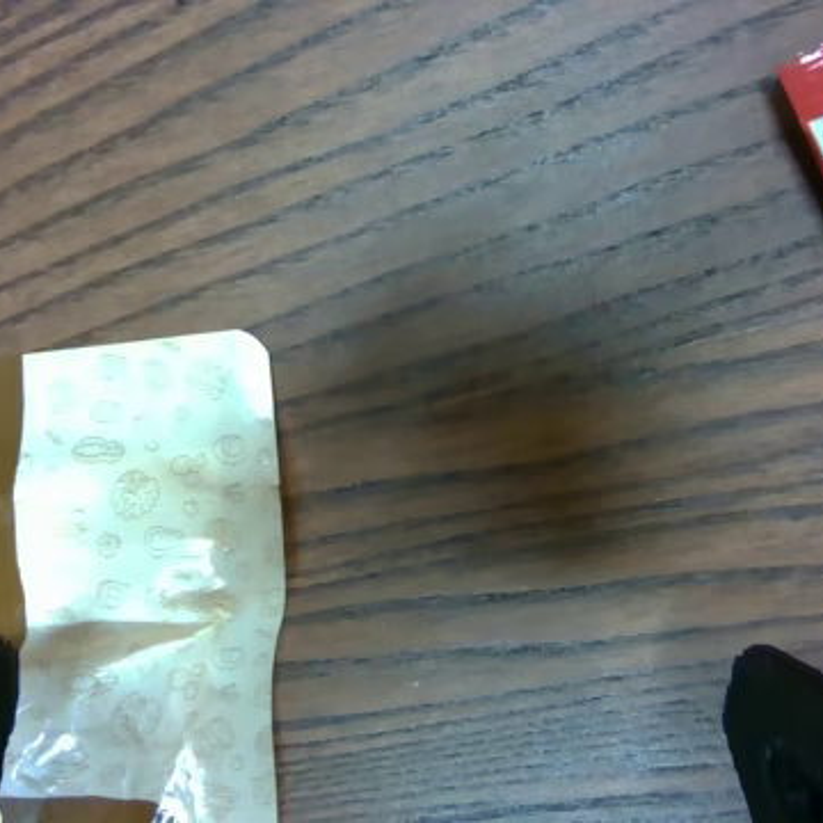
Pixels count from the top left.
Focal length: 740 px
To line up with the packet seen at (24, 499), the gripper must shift left.
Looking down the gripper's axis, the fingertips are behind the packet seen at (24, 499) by 1.8 inches.
